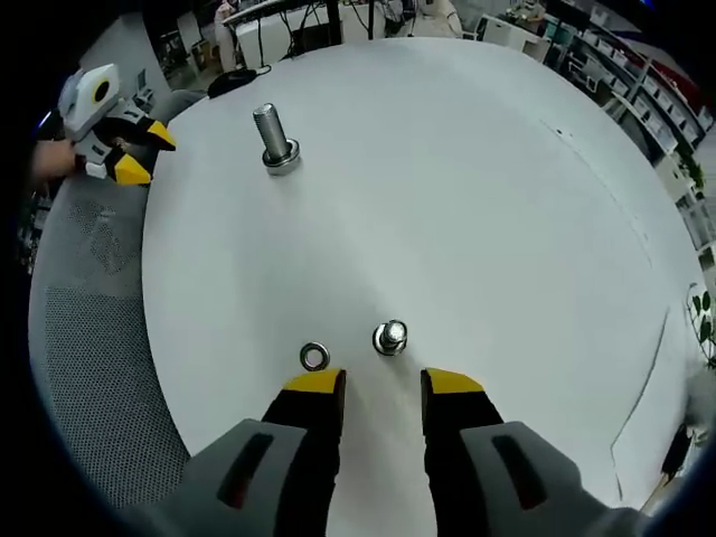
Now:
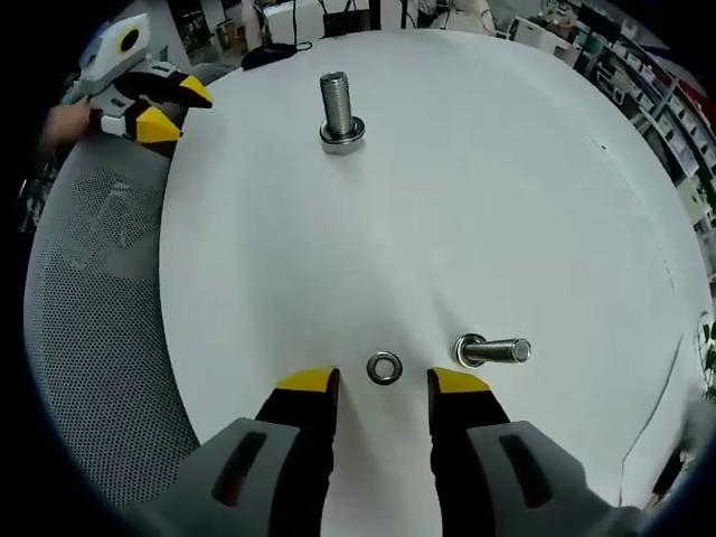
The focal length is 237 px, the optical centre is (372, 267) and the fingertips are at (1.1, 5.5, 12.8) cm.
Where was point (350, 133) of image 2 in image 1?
[287, 155]
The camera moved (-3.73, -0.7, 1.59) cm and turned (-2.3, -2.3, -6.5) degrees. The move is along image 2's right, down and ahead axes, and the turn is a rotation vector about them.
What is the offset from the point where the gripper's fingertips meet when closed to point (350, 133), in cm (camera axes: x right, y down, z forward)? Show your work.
Same point in image 1: (287, 155)
Lens distortion: too large to triangulate
Estimated depth ≈ 16.3 cm
Right of the camera ≈ -1.7 cm
Down from the camera ≈ -10.4 cm
From the fingertips = (right, down, depth) − fingertips = (-1.7, -10.4, 16.3) − (1.1, 5.5, 12.8) = (-2.8, -15.9, 3.5) cm
Would closing now pinch that exact spot? no
